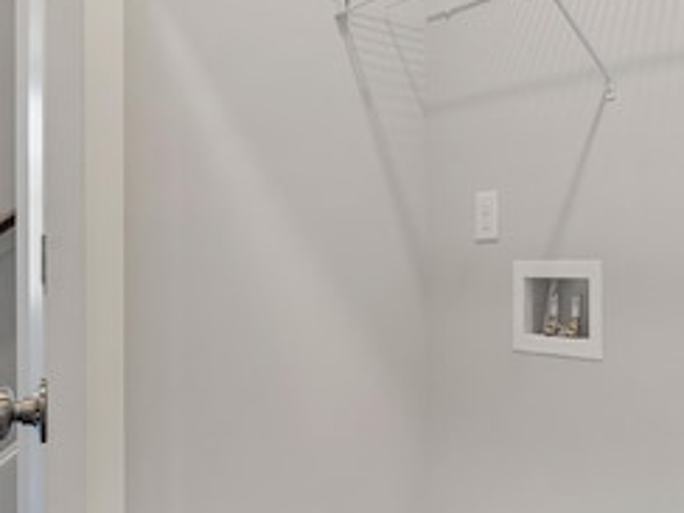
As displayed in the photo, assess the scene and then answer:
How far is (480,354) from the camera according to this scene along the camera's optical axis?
6.00 ft

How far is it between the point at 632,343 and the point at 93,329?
3.41 feet

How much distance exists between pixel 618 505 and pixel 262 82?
116cm

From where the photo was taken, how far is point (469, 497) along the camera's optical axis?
185cm

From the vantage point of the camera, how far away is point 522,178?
1.73 meters

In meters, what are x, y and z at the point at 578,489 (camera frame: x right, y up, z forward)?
(0.51, -0.50, 1.60)

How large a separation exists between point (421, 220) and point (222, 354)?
646mm

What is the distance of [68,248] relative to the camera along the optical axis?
967 mm

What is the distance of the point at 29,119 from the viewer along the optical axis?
1155 millimetres

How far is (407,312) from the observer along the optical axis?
75.8 inches

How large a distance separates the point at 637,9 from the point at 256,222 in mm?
884

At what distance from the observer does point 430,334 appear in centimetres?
196

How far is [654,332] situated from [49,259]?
43.7 inches

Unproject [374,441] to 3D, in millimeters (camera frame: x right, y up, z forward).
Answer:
(81, -459, 1854)

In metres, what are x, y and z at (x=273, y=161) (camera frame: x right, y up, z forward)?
(-0.15, 0.21, 1.69)

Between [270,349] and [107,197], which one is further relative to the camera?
[270,349]

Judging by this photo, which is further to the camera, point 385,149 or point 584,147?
point 385,149

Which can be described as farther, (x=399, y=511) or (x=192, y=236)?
(x=399, y=511)

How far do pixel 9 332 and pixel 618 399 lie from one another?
1.93m

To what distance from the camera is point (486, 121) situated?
1816 mm

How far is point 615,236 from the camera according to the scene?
5.06 feet
